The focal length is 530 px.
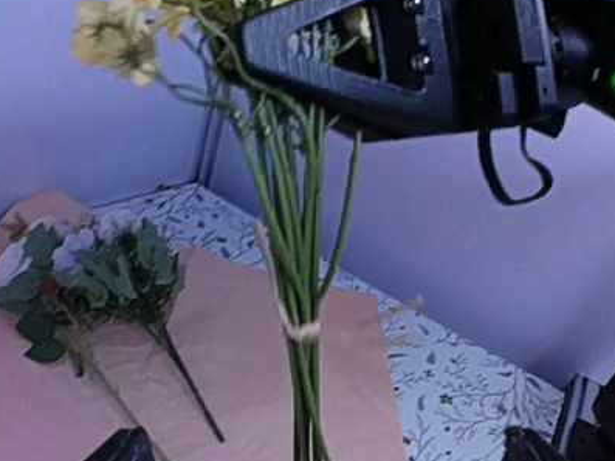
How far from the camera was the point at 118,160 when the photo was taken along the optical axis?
0.788m

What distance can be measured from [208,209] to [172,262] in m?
0.280

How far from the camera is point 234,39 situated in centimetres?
13.7

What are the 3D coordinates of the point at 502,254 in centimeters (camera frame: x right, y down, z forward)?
(27.7, 3.7, 71.6)

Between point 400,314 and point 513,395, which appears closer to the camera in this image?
point 513,395

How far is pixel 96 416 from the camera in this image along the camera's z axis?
1.448 ft

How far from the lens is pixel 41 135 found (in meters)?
0.646

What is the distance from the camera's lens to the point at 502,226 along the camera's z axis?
0.705 meters

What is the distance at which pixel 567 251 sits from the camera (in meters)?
0.665

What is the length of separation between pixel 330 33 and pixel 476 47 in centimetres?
5.2

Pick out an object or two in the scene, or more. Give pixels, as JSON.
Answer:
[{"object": "pale band", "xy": [302, 331]}]

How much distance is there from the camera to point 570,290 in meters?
0.678

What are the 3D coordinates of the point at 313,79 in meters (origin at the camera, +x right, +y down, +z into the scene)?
(0.002, -0.043, 0.145)

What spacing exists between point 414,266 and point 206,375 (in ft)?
1.274

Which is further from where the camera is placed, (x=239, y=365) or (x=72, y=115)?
(x=72, y=115)

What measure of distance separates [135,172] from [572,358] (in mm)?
743

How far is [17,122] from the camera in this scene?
60.5 centimetres

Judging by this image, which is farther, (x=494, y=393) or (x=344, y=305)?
(x=344, y=305)
